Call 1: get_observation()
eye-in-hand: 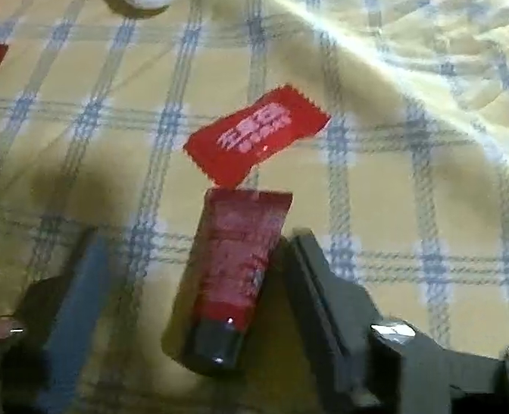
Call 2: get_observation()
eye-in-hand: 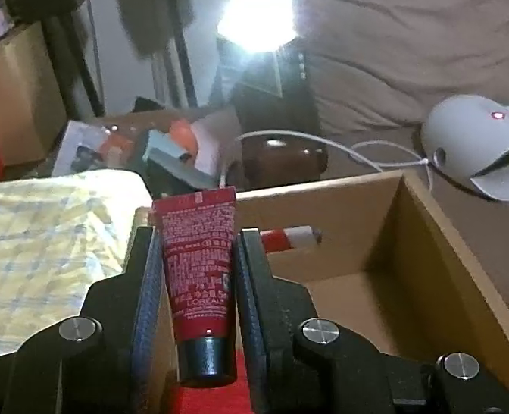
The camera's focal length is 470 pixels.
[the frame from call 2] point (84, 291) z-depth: 359 mm
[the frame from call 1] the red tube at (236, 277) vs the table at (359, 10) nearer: The red tube
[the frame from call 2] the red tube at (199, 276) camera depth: 125 mm
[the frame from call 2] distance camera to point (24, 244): 416 mm
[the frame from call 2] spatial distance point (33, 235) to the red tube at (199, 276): 362 mm
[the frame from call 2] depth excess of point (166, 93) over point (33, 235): 866 mm
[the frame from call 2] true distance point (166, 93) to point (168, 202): 1215 mm
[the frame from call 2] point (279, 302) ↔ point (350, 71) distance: 826 mm
